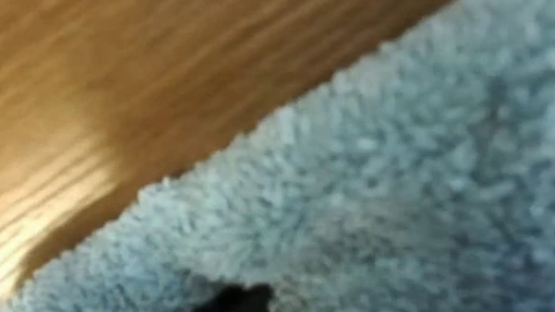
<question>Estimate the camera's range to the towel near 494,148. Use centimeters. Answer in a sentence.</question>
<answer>The picture puts the towel near 494,148 at a depth of 10.8 centimeters.</answer>
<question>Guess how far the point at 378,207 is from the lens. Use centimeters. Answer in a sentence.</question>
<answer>From the look of it, the point at 378,207 is 11.7 centimeters from the camera.</answer>
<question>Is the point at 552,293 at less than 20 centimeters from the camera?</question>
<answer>yes</answer>
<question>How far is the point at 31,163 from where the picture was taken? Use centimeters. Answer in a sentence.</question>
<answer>Seen from the camera, the point at 31,163 lies at a depth of 13.1 centimeters.</answer>
